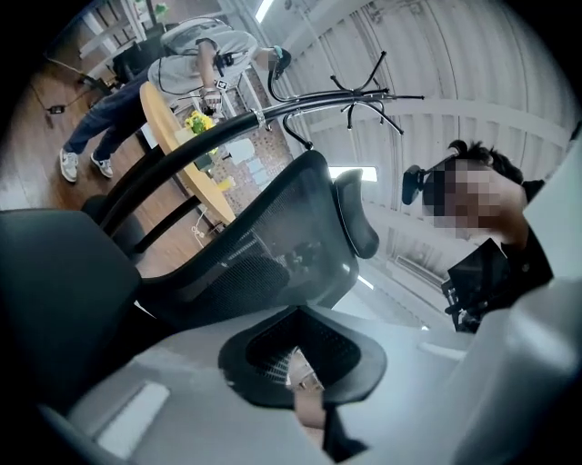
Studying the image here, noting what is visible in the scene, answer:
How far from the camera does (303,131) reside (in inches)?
84.43

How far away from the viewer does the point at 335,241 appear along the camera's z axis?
1.325ft

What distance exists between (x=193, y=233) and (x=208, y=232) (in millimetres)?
443

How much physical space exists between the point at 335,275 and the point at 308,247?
6.29 inches

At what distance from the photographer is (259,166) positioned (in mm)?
2254

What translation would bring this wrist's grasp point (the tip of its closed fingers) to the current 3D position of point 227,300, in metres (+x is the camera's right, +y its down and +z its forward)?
(-0.136, 0.070, 0.123)

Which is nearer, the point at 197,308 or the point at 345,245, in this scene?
the point at 197,308

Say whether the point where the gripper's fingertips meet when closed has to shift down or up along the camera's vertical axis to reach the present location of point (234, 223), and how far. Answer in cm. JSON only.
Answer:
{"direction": "up", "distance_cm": 7.3}

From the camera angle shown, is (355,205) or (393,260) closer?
(355,205)

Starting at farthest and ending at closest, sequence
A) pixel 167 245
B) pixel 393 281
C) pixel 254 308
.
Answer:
pixel 393 281
pixel 167 245
pixel 254 308

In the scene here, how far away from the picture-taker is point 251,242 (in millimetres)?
247

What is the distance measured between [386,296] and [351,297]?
0.966m

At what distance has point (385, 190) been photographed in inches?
73.14

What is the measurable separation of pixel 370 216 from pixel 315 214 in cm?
228.1

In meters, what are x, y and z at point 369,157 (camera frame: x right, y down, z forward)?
(1.119, -1.171, 1.747)

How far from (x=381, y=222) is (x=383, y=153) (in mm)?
1086

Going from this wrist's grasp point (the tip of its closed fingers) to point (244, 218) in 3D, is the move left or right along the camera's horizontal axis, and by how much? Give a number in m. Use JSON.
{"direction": "left", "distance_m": 0.096}

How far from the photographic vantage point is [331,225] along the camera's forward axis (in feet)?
1.262

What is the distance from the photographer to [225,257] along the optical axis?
21.7cm

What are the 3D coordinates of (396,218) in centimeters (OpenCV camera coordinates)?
(157.3, -26.7, 185.0)

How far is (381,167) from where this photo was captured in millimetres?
1690

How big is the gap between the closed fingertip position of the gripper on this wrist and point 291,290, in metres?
0.237

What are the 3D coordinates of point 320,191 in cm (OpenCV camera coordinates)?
(6.5, -11.2, 33.2)

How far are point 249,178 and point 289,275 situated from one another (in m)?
2.354

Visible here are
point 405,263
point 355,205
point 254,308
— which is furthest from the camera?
point 405,263

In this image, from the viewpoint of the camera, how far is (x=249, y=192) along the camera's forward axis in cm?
233.0
